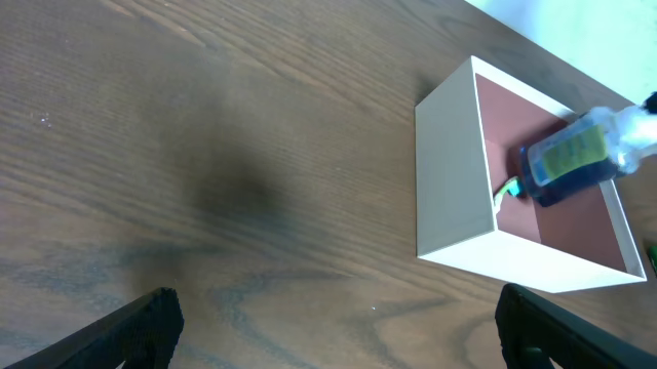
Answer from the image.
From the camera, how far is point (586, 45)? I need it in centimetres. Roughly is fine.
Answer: 63 centimetres
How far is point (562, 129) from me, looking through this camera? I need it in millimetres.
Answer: 367 millimetres
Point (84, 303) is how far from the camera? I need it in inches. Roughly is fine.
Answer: 8 inches
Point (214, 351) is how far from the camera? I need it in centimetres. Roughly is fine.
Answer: 22 centimetres
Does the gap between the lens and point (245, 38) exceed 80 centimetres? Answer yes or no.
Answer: no
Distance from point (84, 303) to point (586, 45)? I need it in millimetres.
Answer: 842 millimetres
